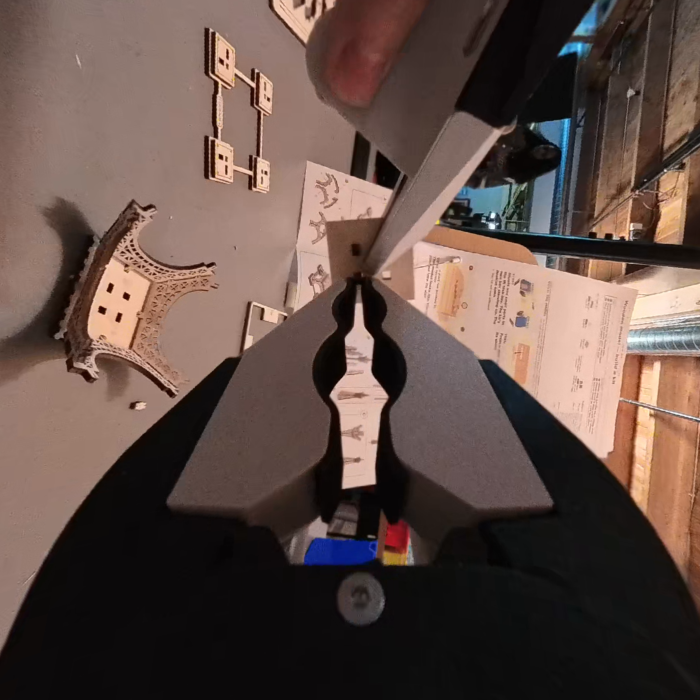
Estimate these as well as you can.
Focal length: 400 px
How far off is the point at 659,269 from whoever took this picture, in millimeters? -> 3717 millimeters, roughly.
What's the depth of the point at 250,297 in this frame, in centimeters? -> It's roughly 33.0 centimeters from the lens.
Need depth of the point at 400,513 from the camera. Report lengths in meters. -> The depth is 0.080 meters.
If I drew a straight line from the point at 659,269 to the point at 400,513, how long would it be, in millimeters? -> Roughly 4755 millimeters in a straight line.
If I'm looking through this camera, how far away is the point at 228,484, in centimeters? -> Somewhere near 7.0 centimeters.
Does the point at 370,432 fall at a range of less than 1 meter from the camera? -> yes
